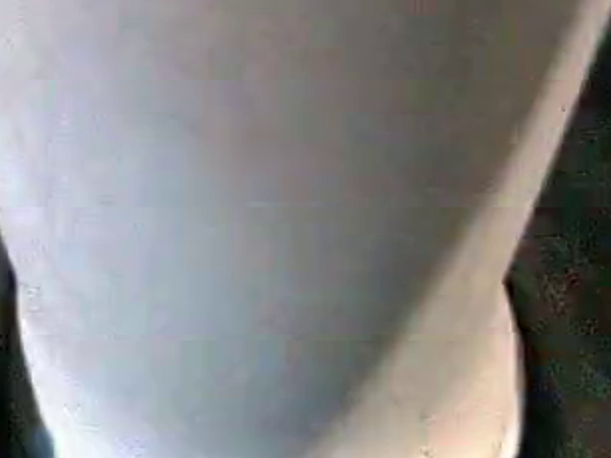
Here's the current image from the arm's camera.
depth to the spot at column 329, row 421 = 6.8 centimeters
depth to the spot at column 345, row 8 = 4.3 centimeters
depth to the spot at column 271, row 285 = 5.6 centimeters
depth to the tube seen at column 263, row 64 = 4.4 centimeters
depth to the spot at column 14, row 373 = 7.8 centimeters
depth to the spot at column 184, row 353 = 6.1 centimeters
